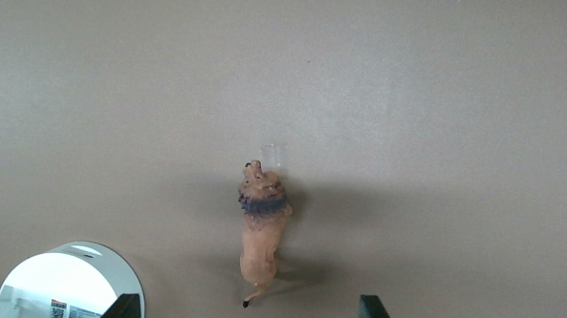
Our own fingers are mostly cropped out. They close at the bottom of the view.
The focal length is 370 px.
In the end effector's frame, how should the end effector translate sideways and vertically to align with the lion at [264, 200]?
0.1 inches to the right; 1.3 inches up
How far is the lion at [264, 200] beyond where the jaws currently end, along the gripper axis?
3.1 inches
